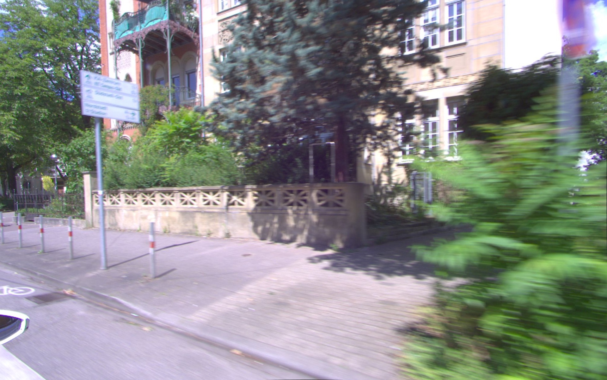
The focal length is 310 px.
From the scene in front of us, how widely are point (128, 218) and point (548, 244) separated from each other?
11.6 m

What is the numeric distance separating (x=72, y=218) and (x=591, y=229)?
15.2 m

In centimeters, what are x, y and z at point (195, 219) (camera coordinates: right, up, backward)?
(-317, -67, -912)

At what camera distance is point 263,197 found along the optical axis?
314 inches

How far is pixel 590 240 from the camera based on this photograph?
2090 millimetres

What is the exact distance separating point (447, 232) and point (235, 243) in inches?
227

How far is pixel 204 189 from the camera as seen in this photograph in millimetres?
8983

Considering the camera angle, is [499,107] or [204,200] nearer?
[499,107]

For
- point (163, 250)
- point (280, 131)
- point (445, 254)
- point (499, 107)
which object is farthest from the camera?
point (280, 131)

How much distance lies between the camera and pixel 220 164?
30.9 feet

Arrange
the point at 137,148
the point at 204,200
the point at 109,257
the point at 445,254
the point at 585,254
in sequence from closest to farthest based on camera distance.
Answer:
the point at 585,254, the point at 445,254, the point at 109,257, the point at 204,200, the point at 137,148

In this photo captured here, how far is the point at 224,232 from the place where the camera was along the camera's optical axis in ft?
28.2

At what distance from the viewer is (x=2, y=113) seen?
18635 mm

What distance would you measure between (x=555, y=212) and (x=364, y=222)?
190 inches

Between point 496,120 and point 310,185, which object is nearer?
point 496,120

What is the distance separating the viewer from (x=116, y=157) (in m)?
12.0

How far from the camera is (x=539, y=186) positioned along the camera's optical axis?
2.55 meters

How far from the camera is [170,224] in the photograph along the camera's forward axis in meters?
9.66

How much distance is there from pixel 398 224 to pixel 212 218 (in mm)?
5076

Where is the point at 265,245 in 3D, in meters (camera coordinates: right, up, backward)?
(-0.93, -1.13, -7.42)

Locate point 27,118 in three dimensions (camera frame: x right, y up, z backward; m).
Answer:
(-17.64, 4.70, -19.80)

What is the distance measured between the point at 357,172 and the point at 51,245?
30.3 feet
